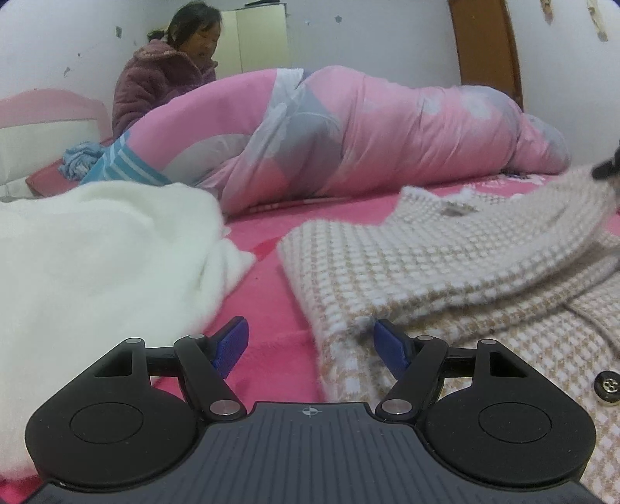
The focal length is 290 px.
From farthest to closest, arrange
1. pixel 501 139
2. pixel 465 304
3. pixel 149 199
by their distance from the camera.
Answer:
pixel 501 139 > pixel 149 199 > pixel 465 304

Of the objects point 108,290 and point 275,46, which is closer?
point 108,290

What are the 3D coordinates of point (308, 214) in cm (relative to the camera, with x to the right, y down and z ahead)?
(-0.6, -6.6, 47.7)

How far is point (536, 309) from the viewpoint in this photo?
15.5 cm

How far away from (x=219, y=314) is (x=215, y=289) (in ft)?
0.071

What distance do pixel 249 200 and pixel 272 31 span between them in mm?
1834

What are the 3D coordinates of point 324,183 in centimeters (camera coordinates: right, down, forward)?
(2.3, -12.8, 51.2)

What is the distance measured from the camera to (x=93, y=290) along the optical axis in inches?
6.81

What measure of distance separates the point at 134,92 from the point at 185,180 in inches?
17.71

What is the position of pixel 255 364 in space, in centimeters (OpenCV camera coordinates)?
(-3.5, 6.9, 17.0)

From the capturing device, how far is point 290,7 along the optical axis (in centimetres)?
177.5

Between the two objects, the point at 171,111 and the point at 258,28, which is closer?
the point at 171,111

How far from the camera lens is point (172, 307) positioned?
192mm

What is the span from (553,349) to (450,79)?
9.245ft

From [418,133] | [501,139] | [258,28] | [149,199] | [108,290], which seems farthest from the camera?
[258,28]

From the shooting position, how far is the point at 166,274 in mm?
222

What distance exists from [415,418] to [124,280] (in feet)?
0.743

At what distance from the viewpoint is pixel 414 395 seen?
0.065 meters

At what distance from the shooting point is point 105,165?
0.409m

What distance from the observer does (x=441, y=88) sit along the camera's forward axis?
60.6cm

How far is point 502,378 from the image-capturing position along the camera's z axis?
0.063 meters

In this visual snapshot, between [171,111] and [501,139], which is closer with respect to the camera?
[171,111]

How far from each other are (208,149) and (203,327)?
1.161 feet
